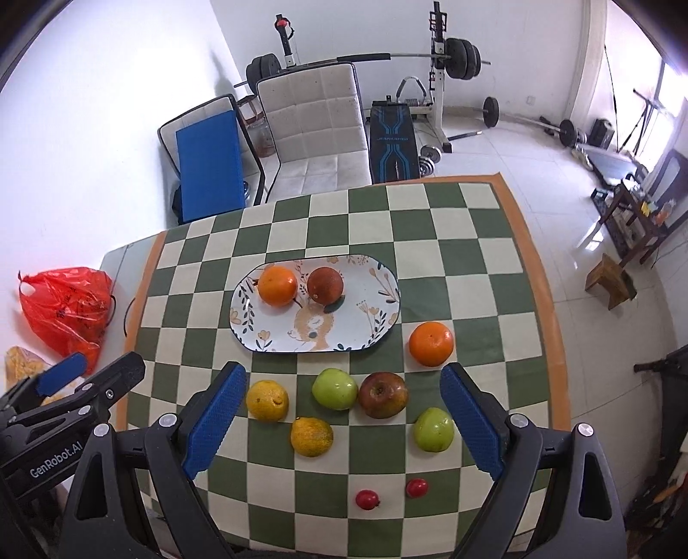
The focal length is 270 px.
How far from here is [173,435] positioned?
0.210ft

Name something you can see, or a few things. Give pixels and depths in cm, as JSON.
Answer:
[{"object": "reddish-brown apple", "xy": [384, 394], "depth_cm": 30.0}, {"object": "checkered cloth", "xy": [473, 241], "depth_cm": 42.8}, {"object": "orange", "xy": [277, 286], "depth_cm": 38.9}, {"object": "dark red-brown round fruit", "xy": [326, 285], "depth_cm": 37.7}]

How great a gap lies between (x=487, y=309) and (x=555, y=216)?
149.9 centimetres

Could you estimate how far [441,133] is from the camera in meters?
1.612

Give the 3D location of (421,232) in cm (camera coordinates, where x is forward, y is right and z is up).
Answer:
(45.2, 14.2, 10.5)

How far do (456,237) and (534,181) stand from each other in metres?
1.615

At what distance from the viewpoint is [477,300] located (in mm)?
383

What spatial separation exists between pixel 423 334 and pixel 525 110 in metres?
2.657

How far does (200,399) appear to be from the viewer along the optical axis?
3.33 inches

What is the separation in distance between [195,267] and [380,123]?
1.560m

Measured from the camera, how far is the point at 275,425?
351mm

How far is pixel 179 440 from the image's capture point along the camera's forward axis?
0.064m

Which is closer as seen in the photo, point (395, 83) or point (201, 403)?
point (201, 403)

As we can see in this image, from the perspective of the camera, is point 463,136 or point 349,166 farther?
point 463,136

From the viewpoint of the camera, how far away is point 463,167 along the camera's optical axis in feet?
4.878

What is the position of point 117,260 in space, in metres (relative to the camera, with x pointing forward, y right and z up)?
(0.595, -0.692, 0.096)

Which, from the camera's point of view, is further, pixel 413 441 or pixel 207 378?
pixel 207 378

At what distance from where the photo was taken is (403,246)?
0.445m
